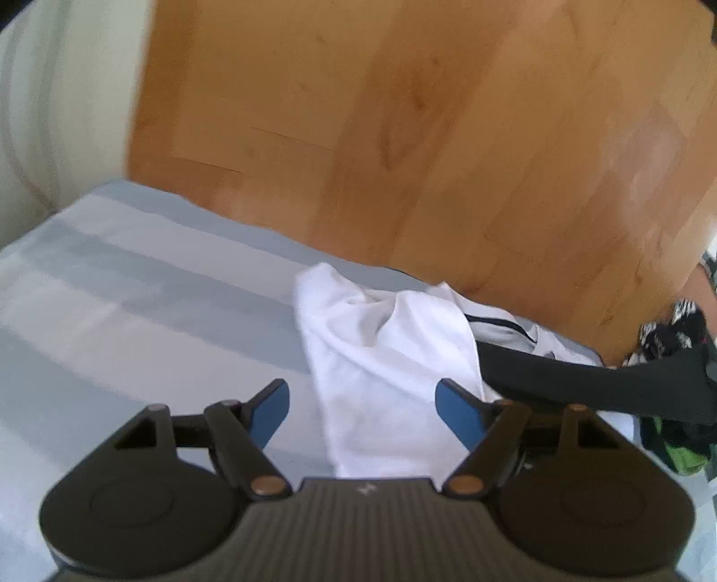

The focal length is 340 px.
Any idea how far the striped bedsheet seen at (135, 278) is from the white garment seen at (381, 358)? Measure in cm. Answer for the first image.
20.1 cm
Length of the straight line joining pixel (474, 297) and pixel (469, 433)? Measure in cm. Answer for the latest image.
30.0 cm
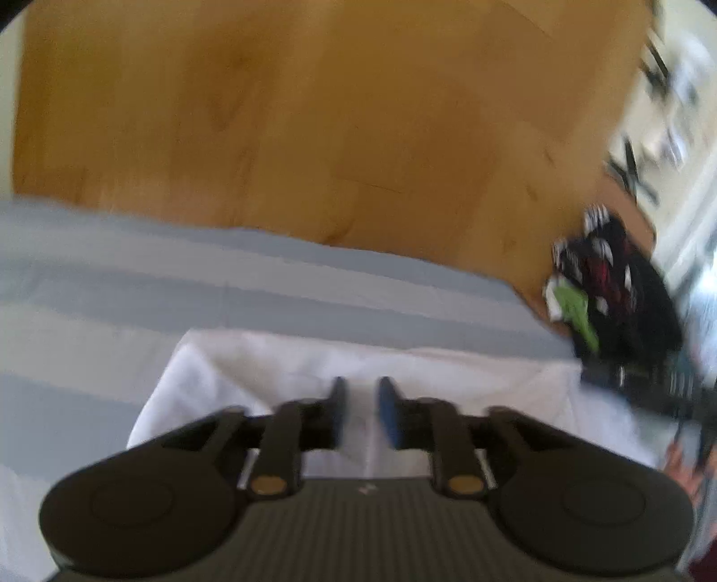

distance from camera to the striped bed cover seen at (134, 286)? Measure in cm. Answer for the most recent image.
20.7 cm
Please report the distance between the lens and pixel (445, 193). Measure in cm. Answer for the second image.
37.9 cm
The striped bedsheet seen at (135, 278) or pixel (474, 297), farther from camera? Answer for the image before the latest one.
pixel (474, 297)
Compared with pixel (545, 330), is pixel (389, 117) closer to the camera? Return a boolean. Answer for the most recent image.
true
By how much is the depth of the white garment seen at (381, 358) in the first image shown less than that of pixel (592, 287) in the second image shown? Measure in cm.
13.2 cm
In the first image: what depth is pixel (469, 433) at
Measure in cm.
10.9 cm
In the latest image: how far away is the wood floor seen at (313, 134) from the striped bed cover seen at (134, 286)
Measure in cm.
22.5 cm
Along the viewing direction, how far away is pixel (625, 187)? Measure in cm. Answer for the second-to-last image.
27.9 cm
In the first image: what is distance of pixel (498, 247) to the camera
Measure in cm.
34.9 cm
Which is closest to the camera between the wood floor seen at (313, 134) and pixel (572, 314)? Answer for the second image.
the wood floor seen at (313, 134)
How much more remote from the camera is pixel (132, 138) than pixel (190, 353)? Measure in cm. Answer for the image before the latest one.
6.3 cm
